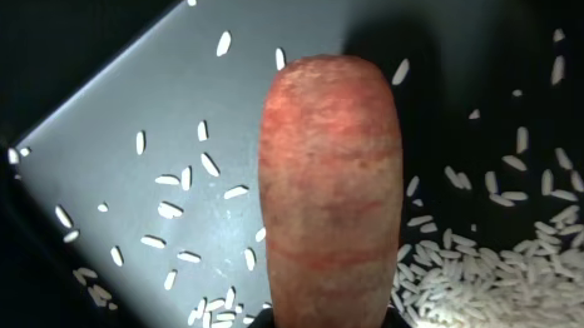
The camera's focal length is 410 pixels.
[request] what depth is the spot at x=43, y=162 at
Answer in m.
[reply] 0.131
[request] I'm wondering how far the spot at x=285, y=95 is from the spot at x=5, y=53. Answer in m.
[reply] 0.068
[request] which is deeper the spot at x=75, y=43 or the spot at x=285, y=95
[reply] spot at x=75, y=43
